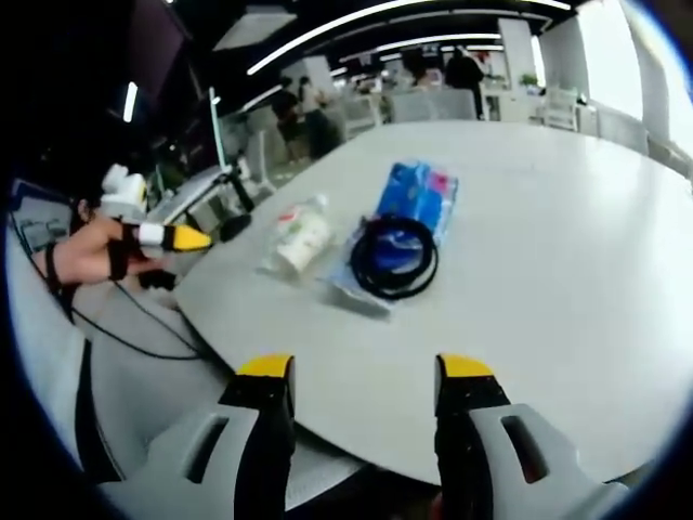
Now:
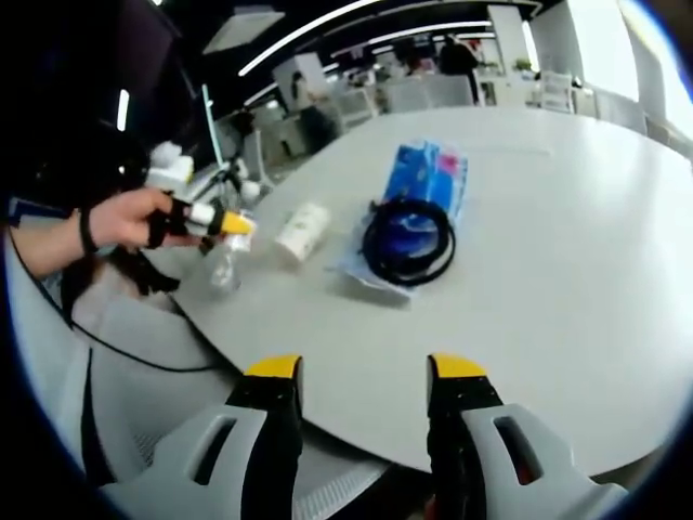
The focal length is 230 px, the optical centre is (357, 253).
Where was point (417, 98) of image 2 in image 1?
[421, 108]
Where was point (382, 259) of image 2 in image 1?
[368, 272]
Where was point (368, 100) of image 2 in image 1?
[373, 107]
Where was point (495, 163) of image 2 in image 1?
[489, 181]
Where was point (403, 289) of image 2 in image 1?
[385, 302]
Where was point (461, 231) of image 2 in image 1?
[447, 248]
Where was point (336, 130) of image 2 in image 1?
[339, 135]
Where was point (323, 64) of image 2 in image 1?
[331, 68]
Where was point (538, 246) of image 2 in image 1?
[521, 267]
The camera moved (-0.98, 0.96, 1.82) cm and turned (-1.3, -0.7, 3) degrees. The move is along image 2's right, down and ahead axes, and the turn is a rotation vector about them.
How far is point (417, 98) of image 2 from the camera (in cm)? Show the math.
Same point in image 1: (421, 108)
Lens distortion: too large to triangulate
Depth: about 94.0 cm
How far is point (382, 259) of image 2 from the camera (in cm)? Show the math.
Same point in image 1: (368, 272)
Lens distortion: small
With the camera's turn undone = (368, 272) rotated by (1.3, 0.7, -3) degrees = (372, 266)
Parallax in x = 372 - 382 = -10 px
Pixels from centre = 372 - 357 = 15 px
Depth = (focal length * move right - pixels from centre * move ahead) / parallax = (230 * (-0.98) - 15 * 1.82) / (-10) = (-225.4 - 27.3) / (-10) = -252.7 / (-10) = 25.3 cm
